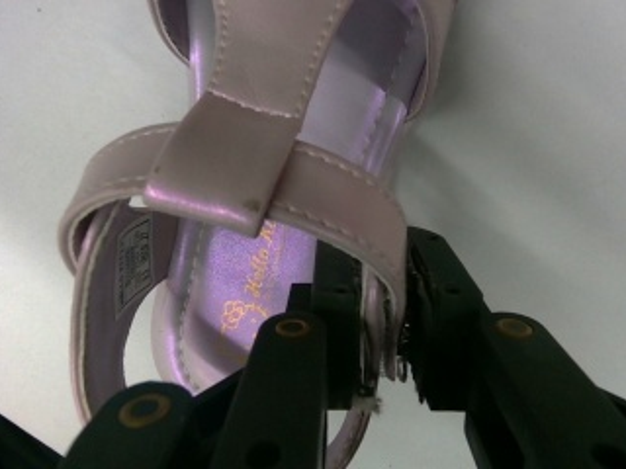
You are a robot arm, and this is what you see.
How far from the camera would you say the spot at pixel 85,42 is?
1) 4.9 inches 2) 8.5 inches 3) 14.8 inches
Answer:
1
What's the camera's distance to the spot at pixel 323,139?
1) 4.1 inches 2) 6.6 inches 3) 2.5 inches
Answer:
1
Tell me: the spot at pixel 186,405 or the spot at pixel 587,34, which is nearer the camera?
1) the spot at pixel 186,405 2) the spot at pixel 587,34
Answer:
1
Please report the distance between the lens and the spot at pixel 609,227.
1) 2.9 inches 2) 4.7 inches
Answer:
2
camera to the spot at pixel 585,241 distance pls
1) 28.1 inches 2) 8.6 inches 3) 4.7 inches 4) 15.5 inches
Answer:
3
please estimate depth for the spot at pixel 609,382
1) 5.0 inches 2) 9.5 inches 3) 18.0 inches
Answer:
1
